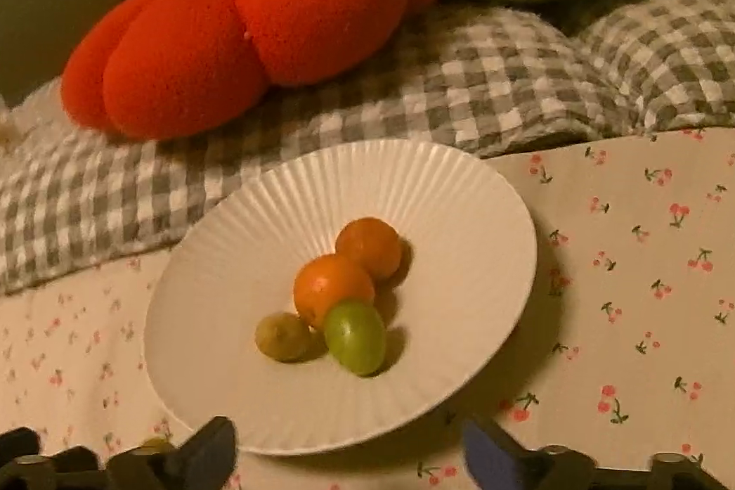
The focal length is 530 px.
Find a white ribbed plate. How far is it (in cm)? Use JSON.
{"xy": [465, 224], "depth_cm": 27.3}
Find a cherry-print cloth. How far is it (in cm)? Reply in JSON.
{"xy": [703, 316], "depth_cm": 21.5}
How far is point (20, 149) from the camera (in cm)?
53.6
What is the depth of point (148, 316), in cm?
28.3
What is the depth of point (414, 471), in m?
0.219
